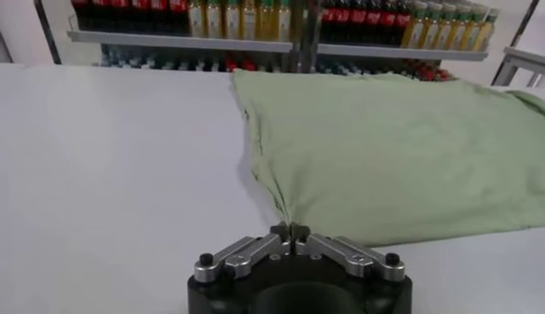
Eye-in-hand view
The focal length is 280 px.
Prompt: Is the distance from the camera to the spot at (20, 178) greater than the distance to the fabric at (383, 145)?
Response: Nope.

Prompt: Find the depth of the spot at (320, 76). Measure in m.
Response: 0.580m.

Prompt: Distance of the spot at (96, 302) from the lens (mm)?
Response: 175mm.

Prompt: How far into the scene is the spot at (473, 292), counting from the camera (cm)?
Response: 19.9cm.

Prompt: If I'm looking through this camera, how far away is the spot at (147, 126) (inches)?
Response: 14.2in.

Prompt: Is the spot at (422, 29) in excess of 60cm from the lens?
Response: Yep.

